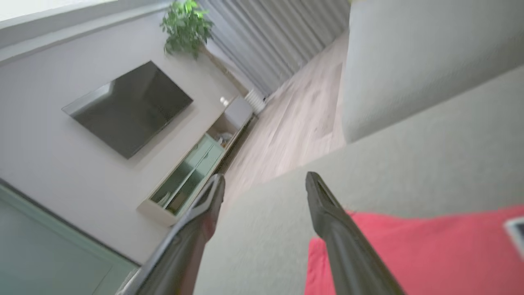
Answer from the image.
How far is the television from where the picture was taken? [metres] Close to 2.11 meters.
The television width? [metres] Something like 0.72 meters.
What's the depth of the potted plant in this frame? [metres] Depth: 2.75 meters.
